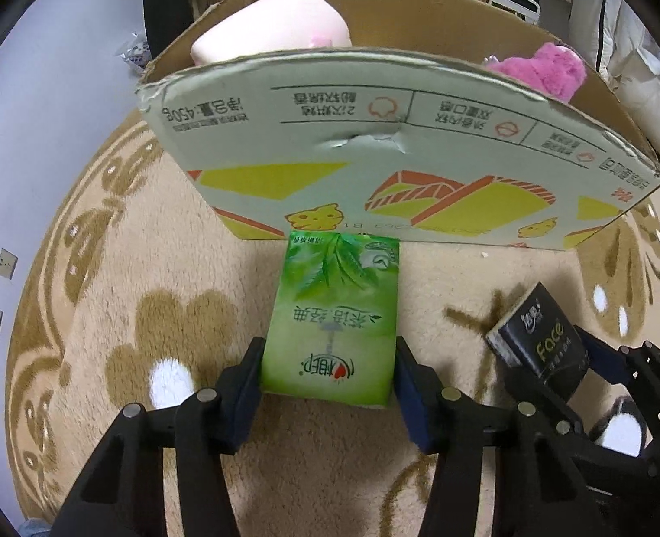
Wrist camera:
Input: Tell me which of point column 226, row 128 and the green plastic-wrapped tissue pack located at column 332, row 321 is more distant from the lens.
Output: green plastic-wrapped tissue pack located at column 332, row 321
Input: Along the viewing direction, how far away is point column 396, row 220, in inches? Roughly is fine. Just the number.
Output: 5
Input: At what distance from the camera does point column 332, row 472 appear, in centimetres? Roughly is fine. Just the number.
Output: 11
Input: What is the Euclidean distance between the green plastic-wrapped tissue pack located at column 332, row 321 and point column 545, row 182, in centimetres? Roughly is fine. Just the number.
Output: 11
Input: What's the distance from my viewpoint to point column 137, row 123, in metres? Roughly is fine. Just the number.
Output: 0.24
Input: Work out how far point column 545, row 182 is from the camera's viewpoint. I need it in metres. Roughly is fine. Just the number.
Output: 0.08
